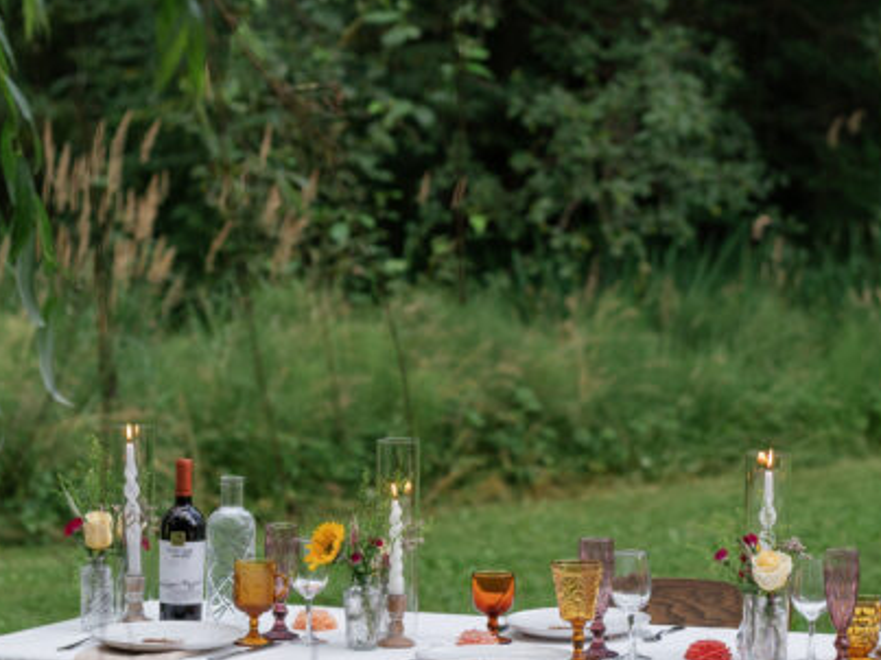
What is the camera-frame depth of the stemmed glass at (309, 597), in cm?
529.7
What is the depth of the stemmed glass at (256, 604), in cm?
507.4
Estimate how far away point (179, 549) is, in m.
5.262
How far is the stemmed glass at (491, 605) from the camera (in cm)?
508.6
